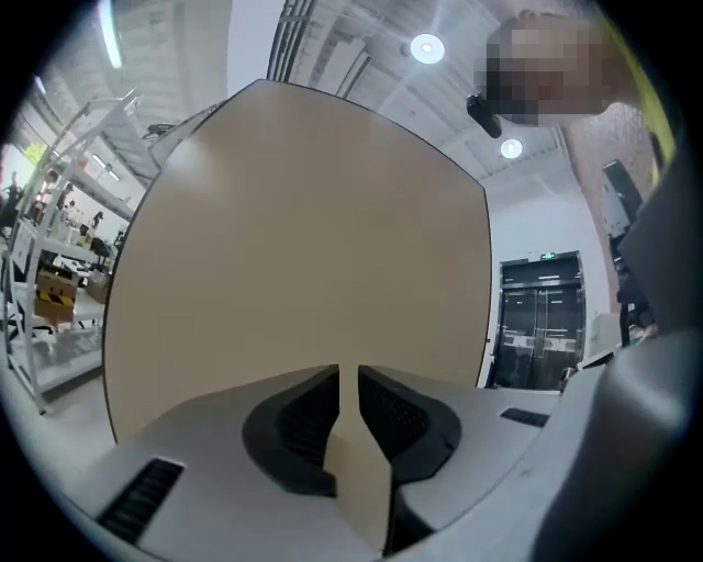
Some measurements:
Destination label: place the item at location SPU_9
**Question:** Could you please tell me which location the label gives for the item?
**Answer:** Location SPU_9

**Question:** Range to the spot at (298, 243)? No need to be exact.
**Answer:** About 26 centimeters

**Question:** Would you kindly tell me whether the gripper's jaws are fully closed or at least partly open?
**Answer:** Partly open

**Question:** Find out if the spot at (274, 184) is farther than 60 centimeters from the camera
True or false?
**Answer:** False

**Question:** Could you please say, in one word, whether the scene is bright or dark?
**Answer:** Bright

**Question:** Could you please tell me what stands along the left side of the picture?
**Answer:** It is a white metal shelving rack with boxes on it.

